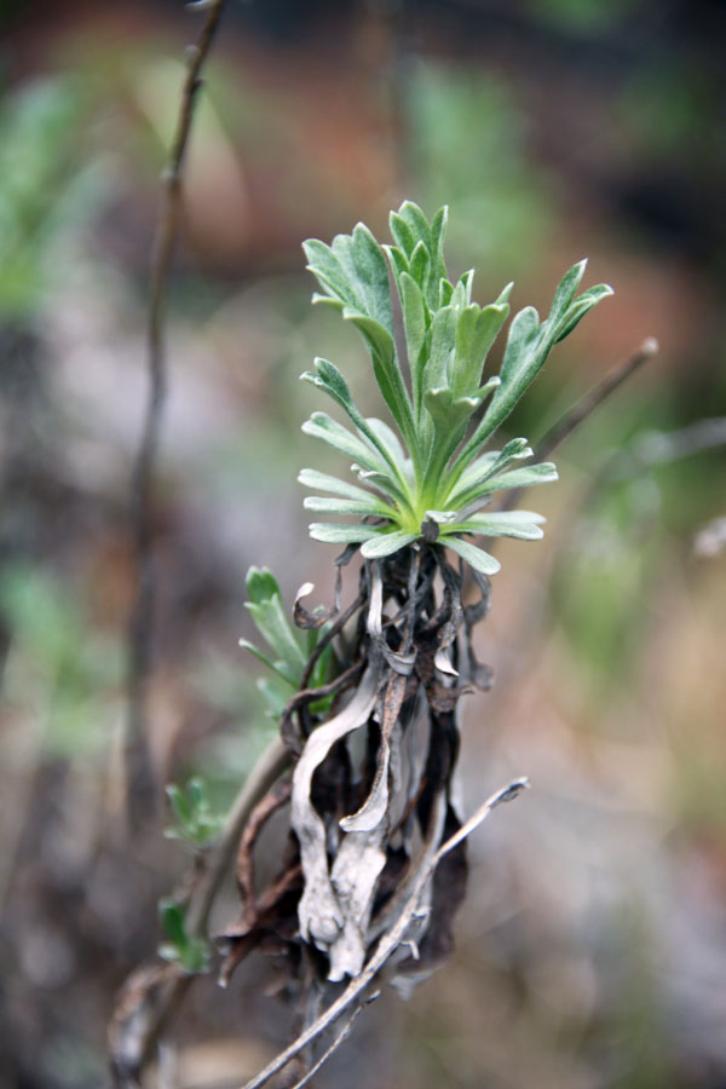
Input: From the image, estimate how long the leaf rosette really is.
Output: 49 millimetres
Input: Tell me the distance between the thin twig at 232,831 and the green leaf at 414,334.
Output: 91 millimetres
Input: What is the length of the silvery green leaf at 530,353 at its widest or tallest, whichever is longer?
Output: 36 millimetres
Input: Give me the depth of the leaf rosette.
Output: 180 millimetres
